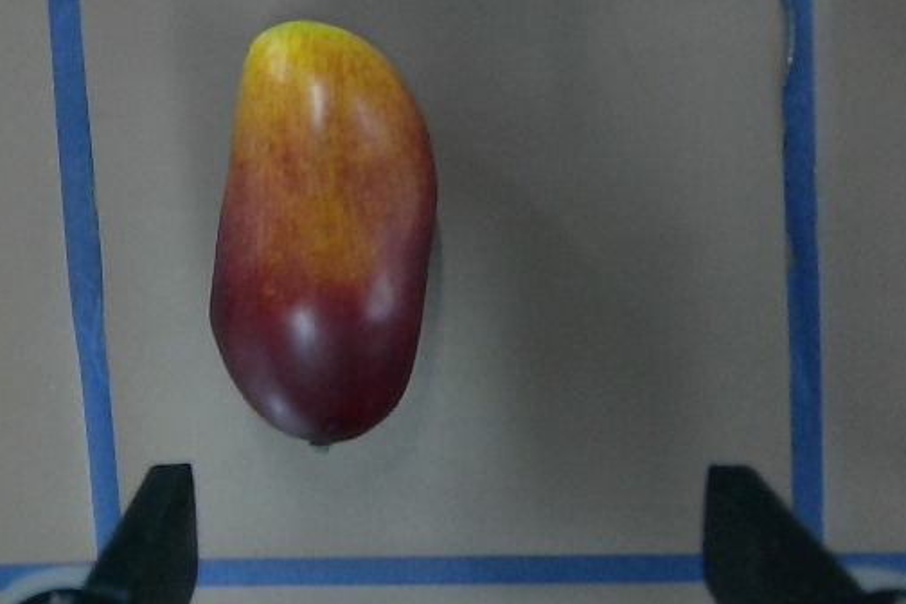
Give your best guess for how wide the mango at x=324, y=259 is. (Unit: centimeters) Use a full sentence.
The mango at x=324, y=259 measures 7 centimeters across.
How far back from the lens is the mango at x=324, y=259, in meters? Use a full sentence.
The distance from the camera to the mango at x=324, y=259 is 0.24 meters.
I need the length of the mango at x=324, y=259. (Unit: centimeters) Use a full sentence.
The real-world length of the mango at x=324, y=259 comes to approximately 12 centimeters.
